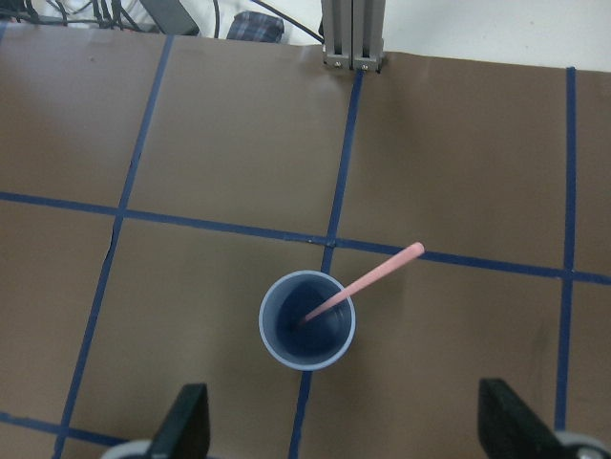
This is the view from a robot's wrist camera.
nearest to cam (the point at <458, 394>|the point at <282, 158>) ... The point at <458, 394>.
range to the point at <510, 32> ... 23 inches.
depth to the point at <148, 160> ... 20 inches.
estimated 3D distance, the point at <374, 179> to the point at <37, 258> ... 15 inches.
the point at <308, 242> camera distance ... 19 inches.
